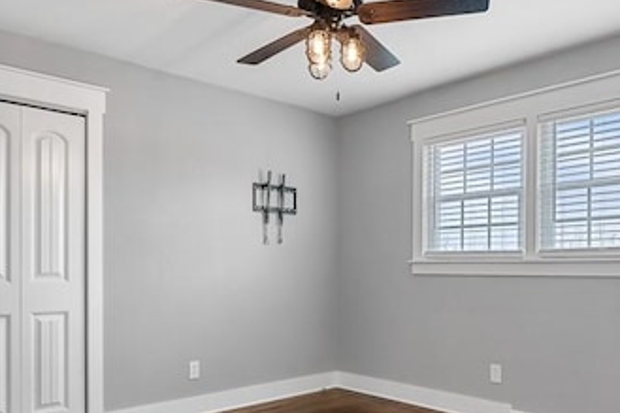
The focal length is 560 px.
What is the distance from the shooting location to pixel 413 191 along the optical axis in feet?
15.4

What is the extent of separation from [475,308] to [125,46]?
9.94ft

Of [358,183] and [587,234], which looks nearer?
[587,234]

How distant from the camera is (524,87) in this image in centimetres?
404

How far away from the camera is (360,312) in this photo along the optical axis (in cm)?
501

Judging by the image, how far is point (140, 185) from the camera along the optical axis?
3.96 meters

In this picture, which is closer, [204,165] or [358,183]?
[204,165]

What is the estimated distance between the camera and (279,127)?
16.0ft

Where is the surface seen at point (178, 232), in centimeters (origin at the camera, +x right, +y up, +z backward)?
(-98, -21, -413)

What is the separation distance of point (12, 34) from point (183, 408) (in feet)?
8.83

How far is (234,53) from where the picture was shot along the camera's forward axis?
383 cm

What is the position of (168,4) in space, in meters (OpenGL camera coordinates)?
(-0.76, 1.06, -3.15)

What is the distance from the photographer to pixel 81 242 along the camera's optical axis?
3.64 meters

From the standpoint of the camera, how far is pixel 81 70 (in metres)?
3.74

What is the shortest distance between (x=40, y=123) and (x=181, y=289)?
145cm

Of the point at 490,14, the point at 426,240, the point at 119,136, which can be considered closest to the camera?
the point at 490,14

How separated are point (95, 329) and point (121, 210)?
0.82m

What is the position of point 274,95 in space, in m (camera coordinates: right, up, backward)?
(-0.30, 0.88, -4.72)

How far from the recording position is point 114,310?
374 centimetres

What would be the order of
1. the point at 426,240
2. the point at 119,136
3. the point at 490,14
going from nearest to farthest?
1. the point at 490,14
2. the point at 119,136
3. the point at 426,240

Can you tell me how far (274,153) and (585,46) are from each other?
238cm

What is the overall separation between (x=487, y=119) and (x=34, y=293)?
10.9ft

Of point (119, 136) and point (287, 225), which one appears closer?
point (119, 136)
